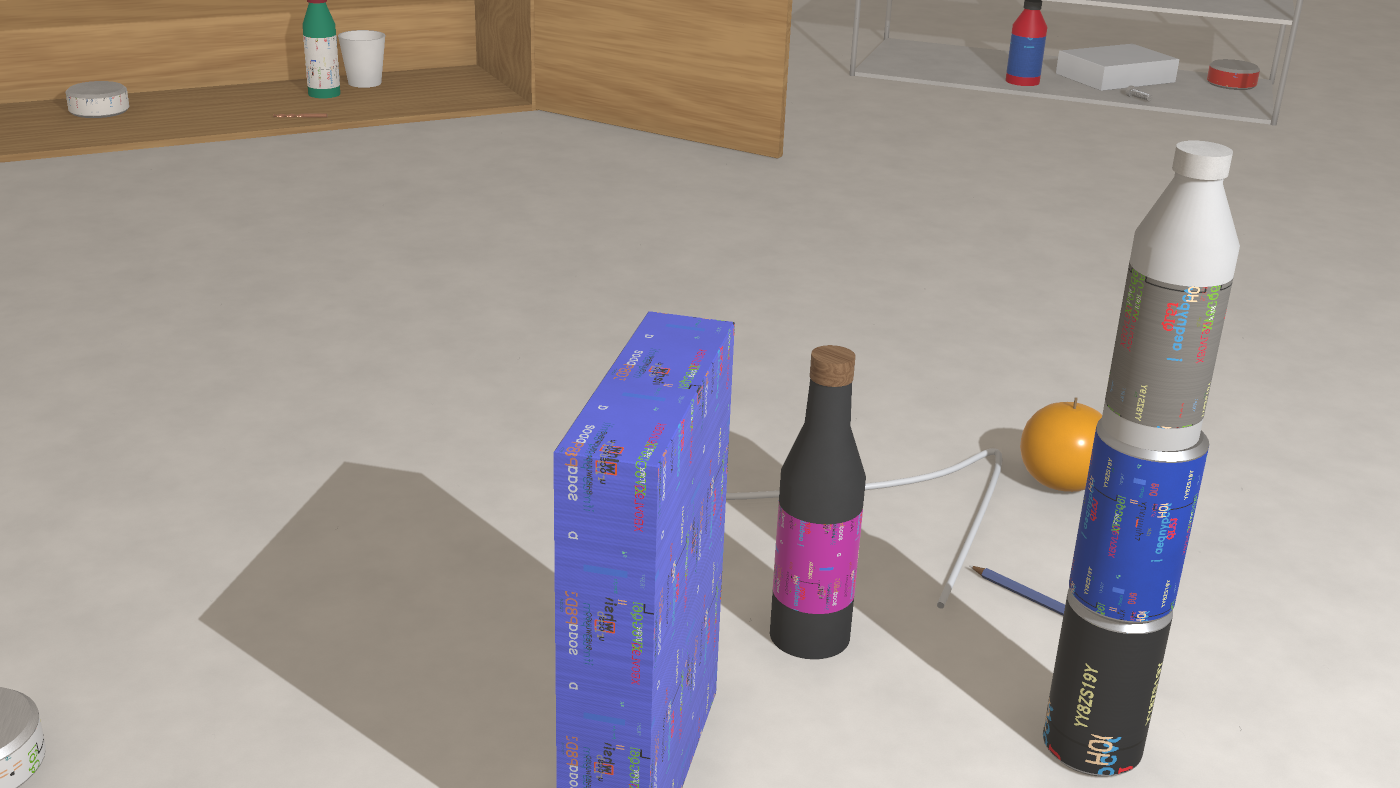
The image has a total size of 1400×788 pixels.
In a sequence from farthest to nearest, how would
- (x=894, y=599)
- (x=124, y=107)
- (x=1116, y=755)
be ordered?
(x=124, y=107)
(x=894, y=599)
(x=1116, y=755)

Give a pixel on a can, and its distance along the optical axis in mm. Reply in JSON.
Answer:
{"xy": [1103, 690], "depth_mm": 939}

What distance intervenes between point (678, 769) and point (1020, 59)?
1.882 metres

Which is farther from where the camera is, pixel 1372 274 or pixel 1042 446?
pixel 1372 274

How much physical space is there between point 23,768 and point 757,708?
47.3cm

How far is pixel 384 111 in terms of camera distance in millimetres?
2258

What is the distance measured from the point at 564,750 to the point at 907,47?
2.162m

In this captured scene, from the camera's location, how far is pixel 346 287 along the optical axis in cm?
166.3

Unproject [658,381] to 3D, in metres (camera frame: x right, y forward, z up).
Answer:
(-0.023, 0.830, 0.007)

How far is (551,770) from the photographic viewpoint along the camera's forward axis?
959mm

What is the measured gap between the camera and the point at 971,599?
115.2cm

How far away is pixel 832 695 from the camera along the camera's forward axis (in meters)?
1.039

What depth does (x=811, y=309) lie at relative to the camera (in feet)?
5.429

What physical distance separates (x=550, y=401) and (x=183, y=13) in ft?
4.036

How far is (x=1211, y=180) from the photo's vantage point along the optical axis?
2.647ft

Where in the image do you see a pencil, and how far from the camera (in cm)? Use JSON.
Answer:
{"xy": [1020, 589], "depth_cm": 115.5}

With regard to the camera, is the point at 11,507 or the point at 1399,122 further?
the point at 1399,122

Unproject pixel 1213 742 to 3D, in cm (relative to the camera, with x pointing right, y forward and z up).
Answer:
(35.0, 100.8, -23.8)

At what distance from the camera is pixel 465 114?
2.279 m
